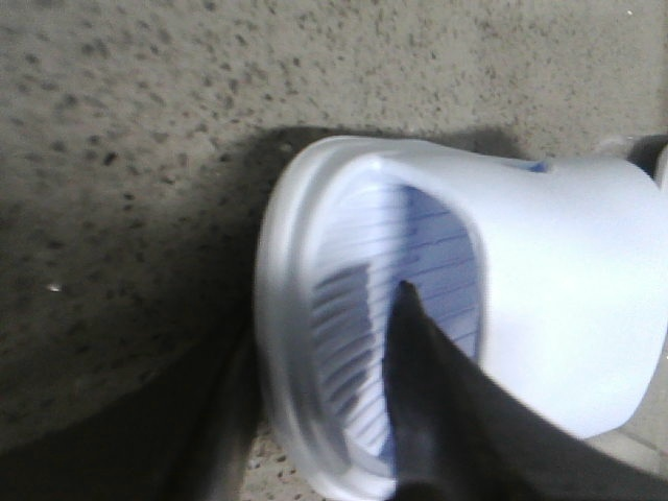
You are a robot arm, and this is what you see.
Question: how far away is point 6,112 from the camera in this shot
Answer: 90 mm.

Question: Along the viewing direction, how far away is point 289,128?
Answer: 131 mm.

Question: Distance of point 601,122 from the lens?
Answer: 264 mm.

